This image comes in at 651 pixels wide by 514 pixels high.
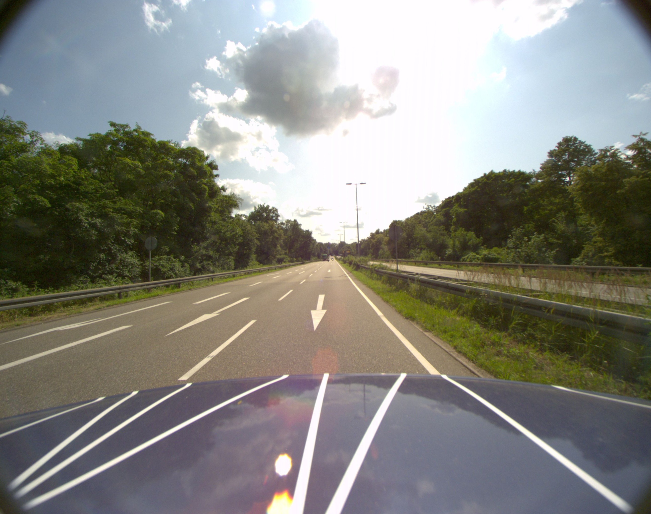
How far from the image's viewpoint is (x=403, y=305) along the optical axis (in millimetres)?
7047

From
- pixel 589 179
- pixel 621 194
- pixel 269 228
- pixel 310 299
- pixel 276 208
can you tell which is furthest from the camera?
pixel 276 208

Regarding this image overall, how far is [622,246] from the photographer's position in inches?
811

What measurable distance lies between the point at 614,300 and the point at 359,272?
19.2 metres

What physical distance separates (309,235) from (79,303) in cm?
6885

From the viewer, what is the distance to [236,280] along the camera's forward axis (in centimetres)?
2129

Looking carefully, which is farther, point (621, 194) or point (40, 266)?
point (621, 194)

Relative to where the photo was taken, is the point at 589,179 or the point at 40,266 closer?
the point at 40,266

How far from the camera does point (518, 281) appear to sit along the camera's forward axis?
4256 mm

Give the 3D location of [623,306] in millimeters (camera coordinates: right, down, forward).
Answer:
(3507, 555, 2702)

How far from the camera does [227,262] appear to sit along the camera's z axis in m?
28.2

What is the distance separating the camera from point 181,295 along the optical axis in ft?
42.6

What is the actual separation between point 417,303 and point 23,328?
1173 centimetres

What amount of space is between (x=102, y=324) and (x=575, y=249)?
44522 millimetres

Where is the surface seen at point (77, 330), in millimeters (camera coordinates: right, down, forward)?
(-7151, 2020, 6554)

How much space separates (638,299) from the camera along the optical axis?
8.35 ft

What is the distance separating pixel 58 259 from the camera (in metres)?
12.2

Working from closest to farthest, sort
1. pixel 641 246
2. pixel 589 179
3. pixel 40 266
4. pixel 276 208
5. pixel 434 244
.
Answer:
pixel 40 266 < pixel 641 246 < pixel 589 179 < pixel 434 244 < pixel 276 208

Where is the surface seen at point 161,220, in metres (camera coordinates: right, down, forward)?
(-13.13, -3.07, 18.20)

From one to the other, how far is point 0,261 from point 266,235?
35450mm

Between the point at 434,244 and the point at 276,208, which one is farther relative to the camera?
the point at 276,208

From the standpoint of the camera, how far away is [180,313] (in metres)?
8.11

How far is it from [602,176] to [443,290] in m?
32.3
